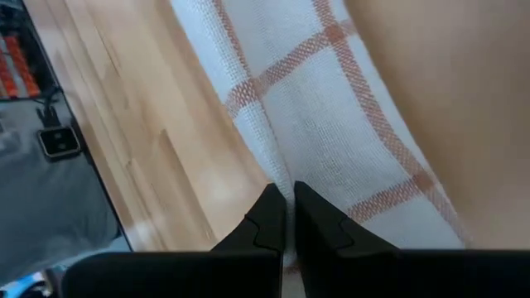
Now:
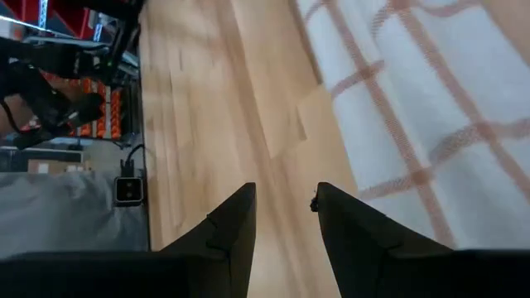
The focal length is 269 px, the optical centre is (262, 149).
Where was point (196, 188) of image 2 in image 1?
[135, 120]
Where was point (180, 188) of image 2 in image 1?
[118, 125]
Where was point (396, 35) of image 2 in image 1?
out of view
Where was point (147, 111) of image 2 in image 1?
[49, 45]
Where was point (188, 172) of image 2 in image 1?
[120, 105]
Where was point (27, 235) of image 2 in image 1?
out of view
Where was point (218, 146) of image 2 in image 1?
[144, 64]
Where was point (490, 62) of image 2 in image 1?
out of view
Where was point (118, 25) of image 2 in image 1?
out of view
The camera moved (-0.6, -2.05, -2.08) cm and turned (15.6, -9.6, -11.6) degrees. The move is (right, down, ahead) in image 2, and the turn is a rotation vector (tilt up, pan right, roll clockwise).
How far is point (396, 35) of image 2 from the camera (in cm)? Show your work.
Same point in image 1: out of view, so can't triangulate
Depth by eye: about 15.0 cm
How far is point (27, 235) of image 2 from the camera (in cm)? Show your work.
Same point in image 1: out of view, so can't triangulate
Depth by eye: about 61.6 cm
